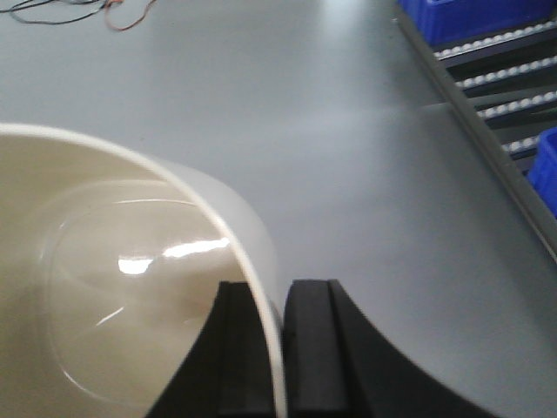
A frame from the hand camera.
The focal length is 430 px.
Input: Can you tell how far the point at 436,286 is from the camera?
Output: 116.2 centimetres
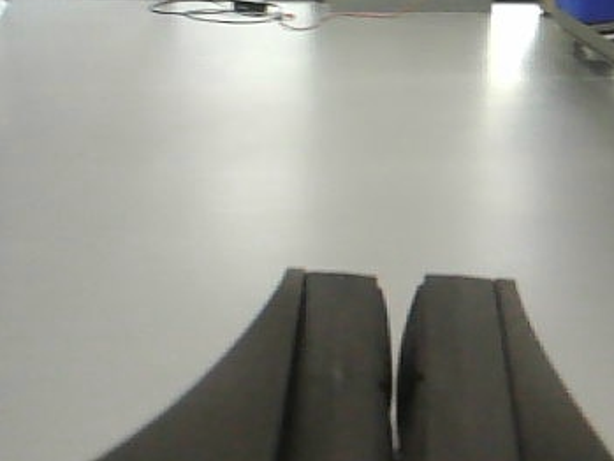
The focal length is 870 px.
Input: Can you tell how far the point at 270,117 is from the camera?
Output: 298.2 centimetres
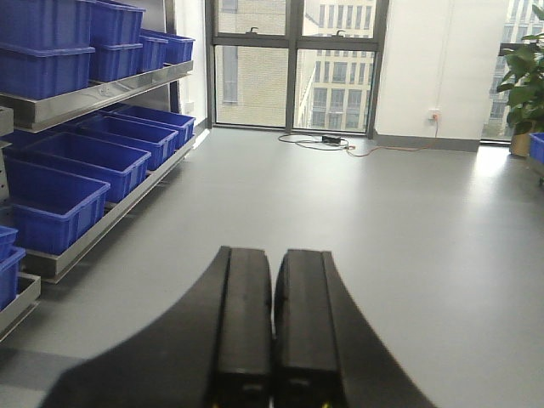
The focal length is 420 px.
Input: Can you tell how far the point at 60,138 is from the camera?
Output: 217.0 centimetres
